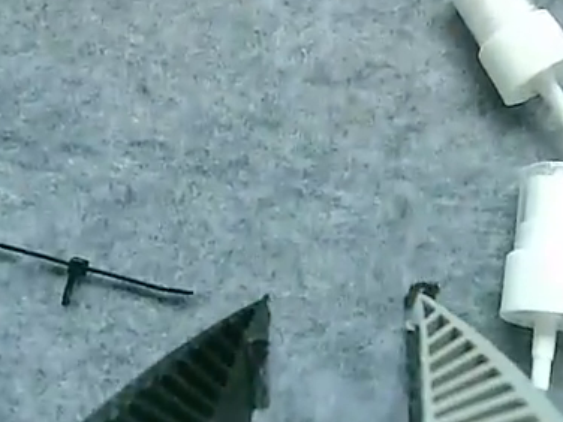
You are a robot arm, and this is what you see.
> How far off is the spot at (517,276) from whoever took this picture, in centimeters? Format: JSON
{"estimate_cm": 16.7}
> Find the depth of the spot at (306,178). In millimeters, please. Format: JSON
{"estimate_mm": 198}
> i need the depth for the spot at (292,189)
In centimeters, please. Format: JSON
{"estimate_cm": 19.7}
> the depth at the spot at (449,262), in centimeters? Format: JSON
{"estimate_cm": 18.6}
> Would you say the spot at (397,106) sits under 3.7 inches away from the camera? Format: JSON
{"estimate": false}
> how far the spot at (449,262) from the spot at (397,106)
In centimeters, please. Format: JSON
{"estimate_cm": 4.9}
